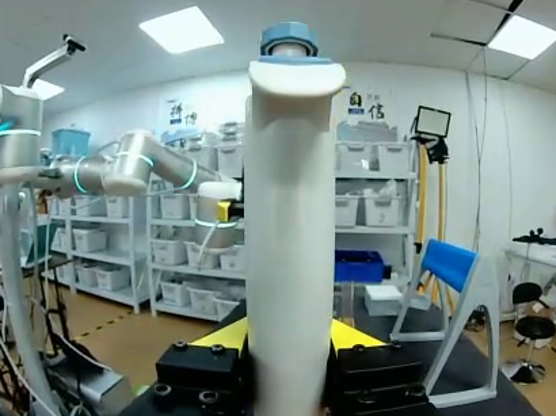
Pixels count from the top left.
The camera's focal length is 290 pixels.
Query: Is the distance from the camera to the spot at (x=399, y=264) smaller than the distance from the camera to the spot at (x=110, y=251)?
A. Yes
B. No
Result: A
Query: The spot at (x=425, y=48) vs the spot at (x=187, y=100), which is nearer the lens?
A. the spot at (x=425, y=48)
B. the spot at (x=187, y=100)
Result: A
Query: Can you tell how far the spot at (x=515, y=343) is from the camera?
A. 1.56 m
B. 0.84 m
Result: A
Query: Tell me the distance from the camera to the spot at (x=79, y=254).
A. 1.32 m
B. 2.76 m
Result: B
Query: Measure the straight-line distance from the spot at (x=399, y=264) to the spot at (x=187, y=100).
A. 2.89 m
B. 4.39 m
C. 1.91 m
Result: A
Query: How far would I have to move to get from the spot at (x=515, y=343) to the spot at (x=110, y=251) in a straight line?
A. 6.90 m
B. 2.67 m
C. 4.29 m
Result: C
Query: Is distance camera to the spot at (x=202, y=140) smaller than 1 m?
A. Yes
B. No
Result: B
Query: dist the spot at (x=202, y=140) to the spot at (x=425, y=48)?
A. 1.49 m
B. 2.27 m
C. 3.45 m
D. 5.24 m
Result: B
